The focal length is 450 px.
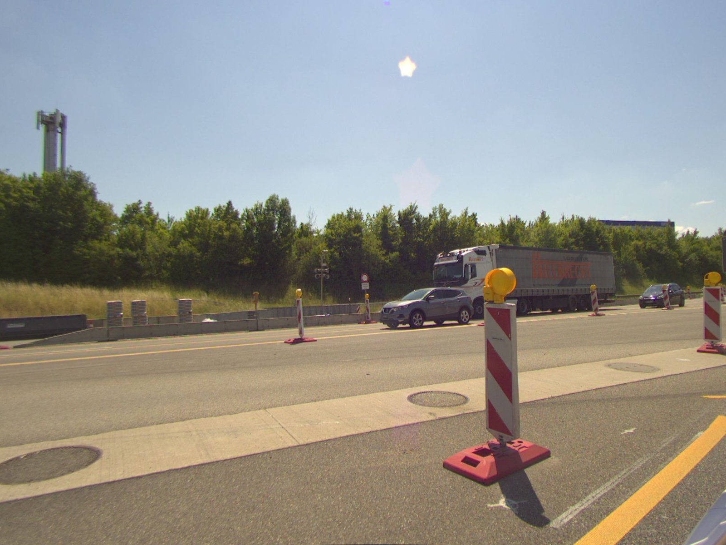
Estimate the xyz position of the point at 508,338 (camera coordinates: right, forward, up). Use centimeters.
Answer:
(392, 1199, -171)

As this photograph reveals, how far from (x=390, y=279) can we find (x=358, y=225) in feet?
24.6

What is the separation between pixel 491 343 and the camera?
11032 millimetres

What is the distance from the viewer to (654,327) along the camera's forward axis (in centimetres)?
1358

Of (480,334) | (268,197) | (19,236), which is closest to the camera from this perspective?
(480,334)

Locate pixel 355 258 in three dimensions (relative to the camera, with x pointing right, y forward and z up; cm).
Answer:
(-86, 5280, 157)

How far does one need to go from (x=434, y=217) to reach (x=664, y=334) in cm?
4686

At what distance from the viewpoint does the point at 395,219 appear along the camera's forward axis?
57.5m

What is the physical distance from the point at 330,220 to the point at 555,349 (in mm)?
49534

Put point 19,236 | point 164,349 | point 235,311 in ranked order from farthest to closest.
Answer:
point 19,236
point 235,311
point 164,349

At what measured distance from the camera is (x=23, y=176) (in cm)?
4575

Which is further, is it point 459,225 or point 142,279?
point 459,225

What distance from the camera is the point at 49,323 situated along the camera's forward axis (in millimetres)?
22939

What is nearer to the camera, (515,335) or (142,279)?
(515,335)

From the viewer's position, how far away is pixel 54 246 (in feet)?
139

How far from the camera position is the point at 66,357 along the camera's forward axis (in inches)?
443

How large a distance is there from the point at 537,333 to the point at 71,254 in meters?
43.8

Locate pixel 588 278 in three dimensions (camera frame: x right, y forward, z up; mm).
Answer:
(15472, 30420, -397)

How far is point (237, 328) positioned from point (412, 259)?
123 ft

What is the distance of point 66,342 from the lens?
57.0 ft

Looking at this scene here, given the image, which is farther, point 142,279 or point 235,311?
point 142,279

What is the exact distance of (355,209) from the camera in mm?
55609

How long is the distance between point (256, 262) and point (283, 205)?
7.03m
